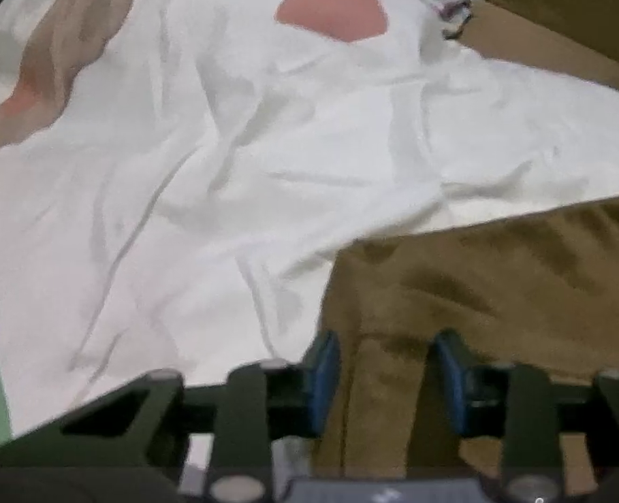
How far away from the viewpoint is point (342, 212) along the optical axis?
0.698ft

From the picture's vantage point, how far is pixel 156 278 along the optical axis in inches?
7.57

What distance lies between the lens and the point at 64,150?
9.17 inches

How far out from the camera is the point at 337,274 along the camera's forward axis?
0.185m

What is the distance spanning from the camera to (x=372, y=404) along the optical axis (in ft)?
0.512

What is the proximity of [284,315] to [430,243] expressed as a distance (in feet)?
0.207

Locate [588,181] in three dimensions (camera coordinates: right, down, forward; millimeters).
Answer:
(145, -36, 234)

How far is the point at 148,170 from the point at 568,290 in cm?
18.9

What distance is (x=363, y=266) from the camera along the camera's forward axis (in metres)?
0.186

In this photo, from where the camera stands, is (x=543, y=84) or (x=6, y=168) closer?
(x=6, y=168)

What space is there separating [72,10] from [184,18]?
0.082 m

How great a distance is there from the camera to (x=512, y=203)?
0.742ft

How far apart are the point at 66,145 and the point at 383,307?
0.585 feet

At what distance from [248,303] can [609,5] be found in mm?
428

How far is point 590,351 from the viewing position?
168 mm

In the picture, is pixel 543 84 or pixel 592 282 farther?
pixel 543 84

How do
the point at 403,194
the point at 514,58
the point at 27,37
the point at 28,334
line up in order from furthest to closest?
the point at 514,58 → the point at 27,37 → the point at 403,194 → the point at 28,334

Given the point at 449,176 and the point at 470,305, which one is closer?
the point at 470,305

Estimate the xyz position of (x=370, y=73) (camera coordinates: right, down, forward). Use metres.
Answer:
(0.031, -0.095, 0.258)

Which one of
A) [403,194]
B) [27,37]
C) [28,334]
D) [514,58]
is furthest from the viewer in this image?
[514,58]

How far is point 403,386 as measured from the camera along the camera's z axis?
0.159 m

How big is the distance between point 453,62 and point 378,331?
0.213m

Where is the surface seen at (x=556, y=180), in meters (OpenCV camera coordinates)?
(0.125, -0.036, 0.234)
